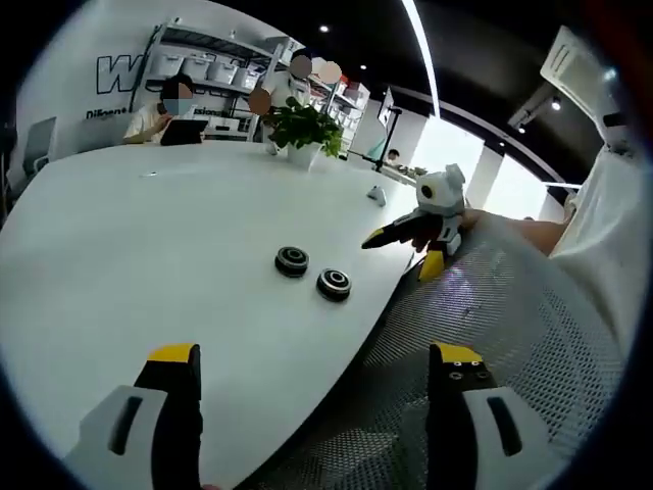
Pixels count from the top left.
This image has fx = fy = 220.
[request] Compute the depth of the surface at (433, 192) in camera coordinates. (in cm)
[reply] About 29.1 cm
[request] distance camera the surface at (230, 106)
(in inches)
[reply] About 91.9 in
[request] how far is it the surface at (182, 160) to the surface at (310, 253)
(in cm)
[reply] About 56.5 cm
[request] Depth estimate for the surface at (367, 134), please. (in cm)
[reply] About 521.5 cm
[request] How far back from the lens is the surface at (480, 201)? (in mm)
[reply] About 4381 mm
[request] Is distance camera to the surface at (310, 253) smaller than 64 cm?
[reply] Yes
